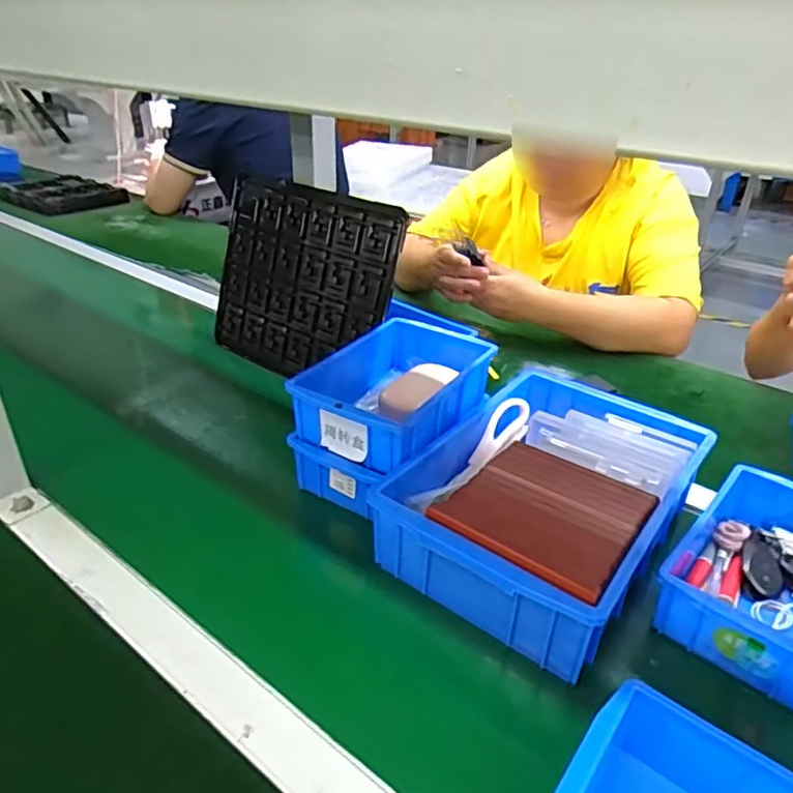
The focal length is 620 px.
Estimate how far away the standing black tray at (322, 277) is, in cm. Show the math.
Edges: (327, 191), (283, 377)
Actual span ≈ 24.8 cm
Span in pixels = √((327 - 283)² + (377 - 191)²) = 191 px
Distance = focal length · actual span / span in pixels = 620 · 24.8 / 191 = 80.5 cm
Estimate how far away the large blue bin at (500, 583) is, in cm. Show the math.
Edges: (628, 399), (491, 637)
Actual span ≈ 24.9 cm
Span in pixels = √((628 - 491)² + (637 - 399)²) = 275 px
Distance = focal length · actual span / span in pixels = 620 · 24.9 / 275 = 56.1 cm
